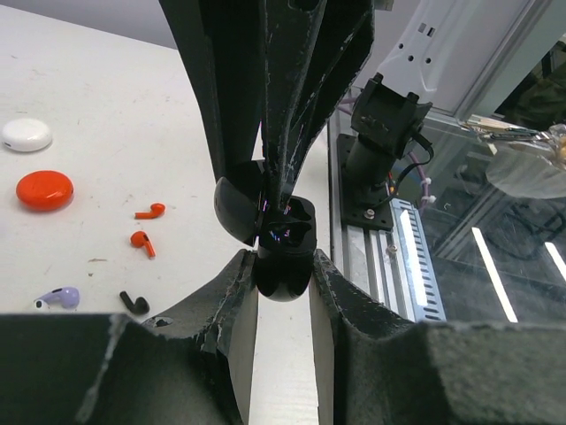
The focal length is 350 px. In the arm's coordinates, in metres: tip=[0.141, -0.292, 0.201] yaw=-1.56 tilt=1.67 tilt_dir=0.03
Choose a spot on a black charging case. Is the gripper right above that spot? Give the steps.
Black charging case: at (283, 261)
Going straight down, the gripper lands at: (283, 257)
Offset right in the image ≈ -0.005 m
Offset up in the image ≈ -0.023 m
Image right, in the arm's axes = (cos(yaw), sin(yaw)) = (cos(-1.56), sin(-1.56)) = (0.011, -1.000)
Image up, in the arm's axes = (-sin(yaw), cos(yaw)) = (1.000, 0.011)
Move = offset right × image right + offset up × image up = -0.005 × (0.011, -1.000) + (-0.023) × (1.000, 0.011) = (-0.023, 0.005) m
Target = tip + move = (0.141, -0.292) + (-0.023, 0.005) = (0.118, -0.287) m
Length of the move = √((-0.023)² + 0.005²) = 0.024 m
Lined up (within 0.02 m)? 0.024 ≥ 0.02, so no
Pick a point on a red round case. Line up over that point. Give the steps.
Red round case: at (44, 189)
Going straight down, the gripper lands at: (283, 257)
Offset right in the image ≈ -0.216 m
Offset up in the image ≈ 0.169 m
Image right, in the arm's axes = (cos(yaw), sin(yaw)) = (cos(-1.56), sin(-1.56)) = (0.011, -1.000)
Image up, in the arm's axes = (-sin(yaw), cos(yaw)) = (1.000, 0.011)
Move = offset right × image right + offset up × image up = -0.216 × (0.011, -1.000) + 0.169 × (1.000, 0.011) = (0.167, 0.218) m
Target = tip + move = (0.141, -0.292) + (0.167, 0.218) = (0.308, -0.074) m
Length of the move = √(0.167² + 0.218²) = 0.275 m
Lined up to begin with (within 0.02 m)? 0.275 ≥ 0.02, so no
